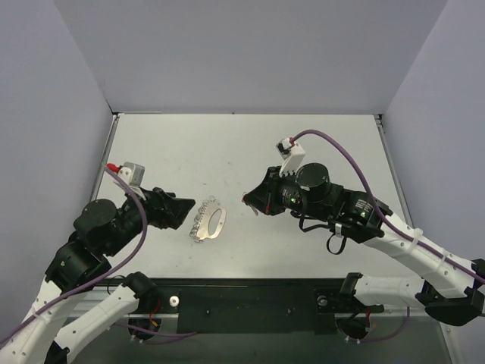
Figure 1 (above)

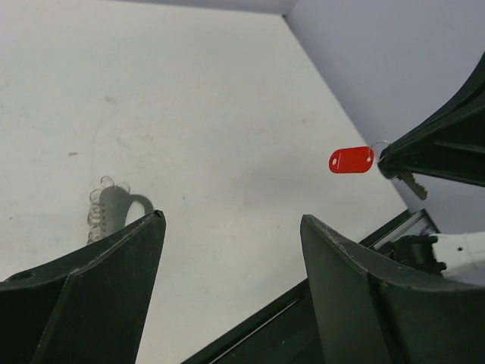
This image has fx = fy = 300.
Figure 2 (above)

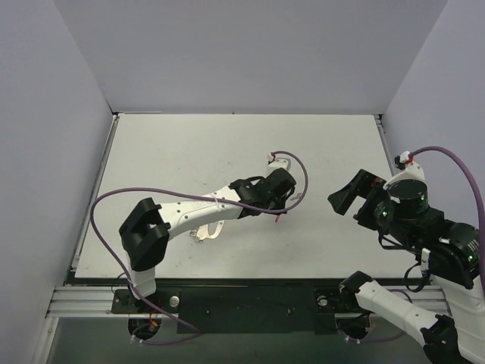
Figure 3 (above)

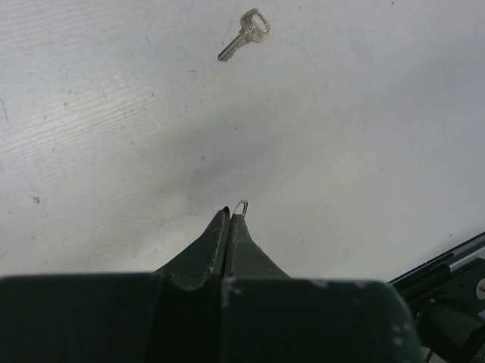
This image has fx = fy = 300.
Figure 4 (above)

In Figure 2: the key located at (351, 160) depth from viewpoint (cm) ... 23.6
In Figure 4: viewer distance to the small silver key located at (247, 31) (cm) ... 24.9
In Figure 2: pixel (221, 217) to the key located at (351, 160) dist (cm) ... 32.2
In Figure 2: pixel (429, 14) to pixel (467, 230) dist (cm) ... 52.4
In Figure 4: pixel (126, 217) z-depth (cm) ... 25.0
